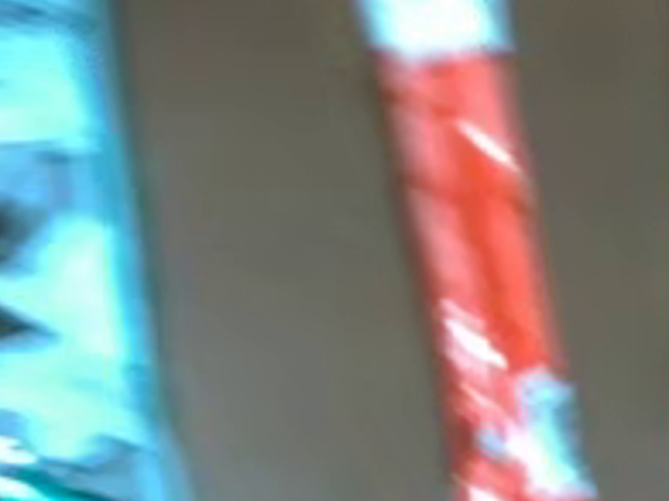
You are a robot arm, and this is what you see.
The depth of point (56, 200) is 218 millimeters.
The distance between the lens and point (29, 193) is 215 millimeters.
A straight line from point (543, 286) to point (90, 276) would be 118 millimeters long.
